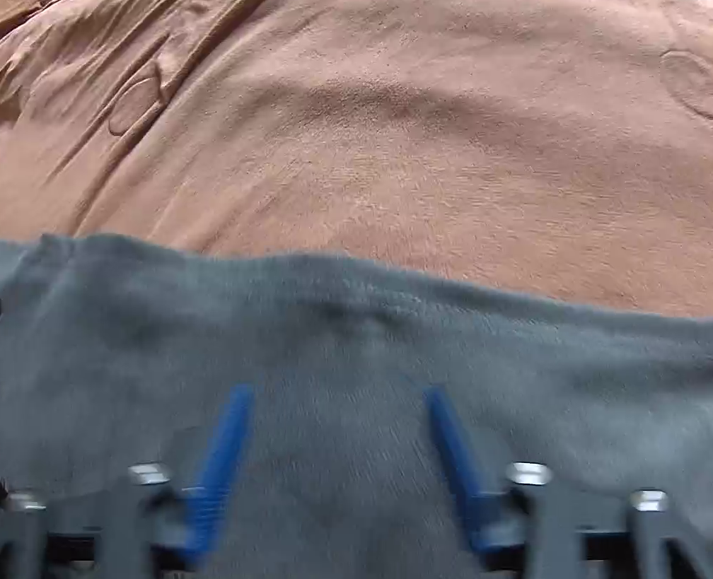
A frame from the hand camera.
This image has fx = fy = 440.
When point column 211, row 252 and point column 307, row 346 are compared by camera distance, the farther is point column 211, row 252.
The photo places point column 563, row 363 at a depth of 128 millimeters.
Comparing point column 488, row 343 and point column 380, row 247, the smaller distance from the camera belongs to point column 488, row 343.
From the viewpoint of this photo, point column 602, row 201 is 147 millimeters away.
